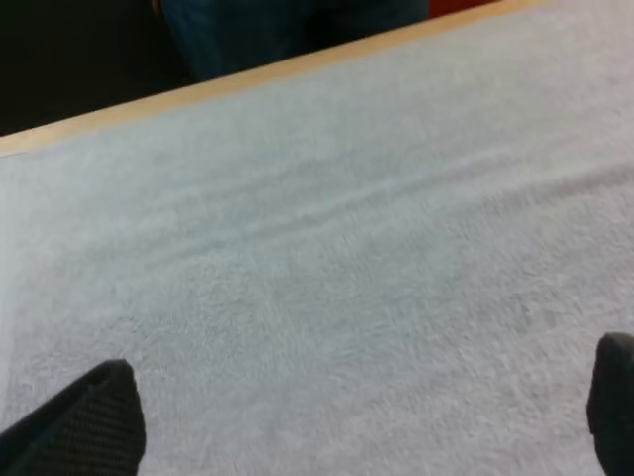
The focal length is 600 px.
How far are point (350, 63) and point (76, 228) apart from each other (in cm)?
33.7

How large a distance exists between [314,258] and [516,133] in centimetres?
22.6

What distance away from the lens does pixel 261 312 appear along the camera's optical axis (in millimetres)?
459

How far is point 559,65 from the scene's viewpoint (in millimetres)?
621

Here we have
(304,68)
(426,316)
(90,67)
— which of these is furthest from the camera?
(90,67)

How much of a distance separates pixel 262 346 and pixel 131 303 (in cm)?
11.8

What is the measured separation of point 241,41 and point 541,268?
1.580 ft

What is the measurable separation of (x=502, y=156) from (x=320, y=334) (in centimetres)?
23.7

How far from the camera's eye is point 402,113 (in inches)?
23.14

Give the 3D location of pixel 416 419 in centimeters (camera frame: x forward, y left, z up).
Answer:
(38.2, -5.5, -10.8)

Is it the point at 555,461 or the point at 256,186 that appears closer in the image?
the point at 555,461

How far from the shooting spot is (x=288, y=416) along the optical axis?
0.396m

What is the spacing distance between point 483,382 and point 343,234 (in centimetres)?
16.9

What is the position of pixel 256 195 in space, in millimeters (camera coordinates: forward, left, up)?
(542, 66, 47)

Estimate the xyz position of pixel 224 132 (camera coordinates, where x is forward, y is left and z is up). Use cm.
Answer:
(60.8, 10.6, 11.7)

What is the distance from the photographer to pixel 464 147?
551 mm

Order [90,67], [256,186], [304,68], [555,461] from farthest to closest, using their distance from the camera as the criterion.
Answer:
1. [90,67]
2. [304,68]
3. [256,186]
4. [555,461]

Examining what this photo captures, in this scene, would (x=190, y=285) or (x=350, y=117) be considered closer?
(x=190, y=285)

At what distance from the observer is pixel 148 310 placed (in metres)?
0.471

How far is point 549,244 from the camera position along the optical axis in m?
0.469

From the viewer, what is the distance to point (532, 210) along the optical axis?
1.617ft

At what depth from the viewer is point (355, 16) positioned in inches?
30.25
